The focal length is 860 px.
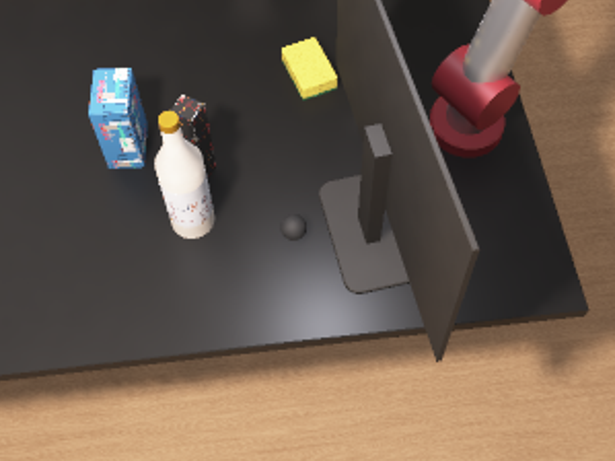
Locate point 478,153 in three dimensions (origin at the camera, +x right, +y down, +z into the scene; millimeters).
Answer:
(307, -140, 1542)

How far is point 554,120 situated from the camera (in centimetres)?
256.8

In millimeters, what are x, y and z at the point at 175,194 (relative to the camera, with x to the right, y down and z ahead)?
(-209, -58, 1352)

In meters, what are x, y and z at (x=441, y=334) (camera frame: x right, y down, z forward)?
(0.181, 0.139, 1.187)

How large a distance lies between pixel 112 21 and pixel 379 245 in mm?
741

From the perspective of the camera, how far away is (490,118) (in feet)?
4.822

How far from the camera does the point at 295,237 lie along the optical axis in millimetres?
1452

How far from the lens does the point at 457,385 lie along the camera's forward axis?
2190 mm

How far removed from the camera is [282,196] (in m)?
1.521

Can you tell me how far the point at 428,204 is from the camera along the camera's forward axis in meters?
1.091

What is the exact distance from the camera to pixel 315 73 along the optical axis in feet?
5.264

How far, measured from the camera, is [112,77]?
1.439 m

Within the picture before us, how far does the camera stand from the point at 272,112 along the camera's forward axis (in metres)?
1.608
